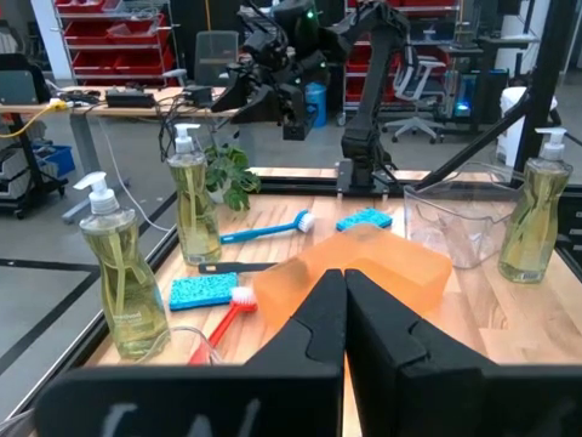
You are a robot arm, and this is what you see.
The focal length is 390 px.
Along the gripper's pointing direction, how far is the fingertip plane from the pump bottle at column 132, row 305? I'd say 0.323 metres.
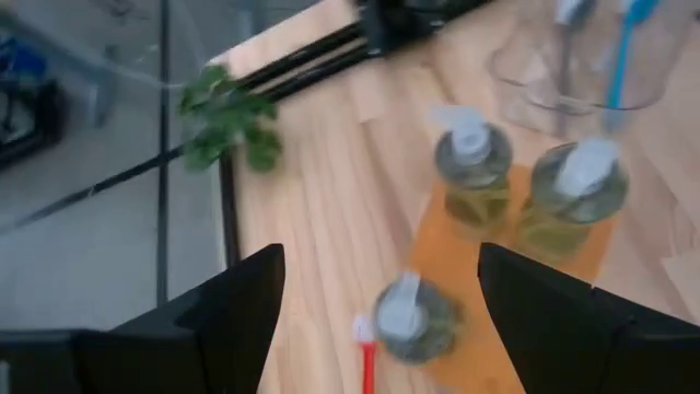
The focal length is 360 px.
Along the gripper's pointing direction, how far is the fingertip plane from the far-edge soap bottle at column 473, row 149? I'd say 0.164 metres.
